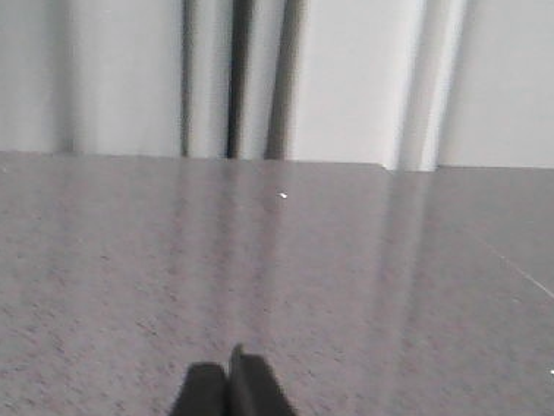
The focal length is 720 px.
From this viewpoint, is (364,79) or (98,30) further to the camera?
(364,79)

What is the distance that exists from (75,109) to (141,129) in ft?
0.244

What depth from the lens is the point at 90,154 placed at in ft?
2.554

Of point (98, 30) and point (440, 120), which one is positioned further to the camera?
point (440, 120)

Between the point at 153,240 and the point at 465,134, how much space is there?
0.462m

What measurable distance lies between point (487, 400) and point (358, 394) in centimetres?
7.6

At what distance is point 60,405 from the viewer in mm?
369

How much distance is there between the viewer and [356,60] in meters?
0.811

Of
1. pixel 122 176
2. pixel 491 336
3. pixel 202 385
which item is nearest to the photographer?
pixel 202 385

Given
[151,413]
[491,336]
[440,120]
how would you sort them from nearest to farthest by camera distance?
[151,413] < [491,336] < [440,120]

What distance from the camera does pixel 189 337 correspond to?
0.448 metres

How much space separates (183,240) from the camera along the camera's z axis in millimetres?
588

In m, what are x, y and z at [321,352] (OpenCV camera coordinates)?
(0.028, 0.091, 0.451)

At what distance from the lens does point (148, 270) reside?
531 mm

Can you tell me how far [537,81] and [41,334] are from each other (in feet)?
2.214

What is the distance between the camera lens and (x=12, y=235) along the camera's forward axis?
0.560 m

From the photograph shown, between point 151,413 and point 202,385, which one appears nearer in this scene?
point 202,385

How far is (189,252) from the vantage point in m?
0.568

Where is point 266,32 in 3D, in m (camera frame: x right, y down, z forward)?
(-0.012, -0.190, 0.782)

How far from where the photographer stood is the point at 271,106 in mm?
828

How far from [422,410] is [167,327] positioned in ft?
0.536

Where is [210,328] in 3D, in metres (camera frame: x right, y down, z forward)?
(-0.043, 0.078, 0.461)

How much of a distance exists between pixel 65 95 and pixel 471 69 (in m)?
0.462
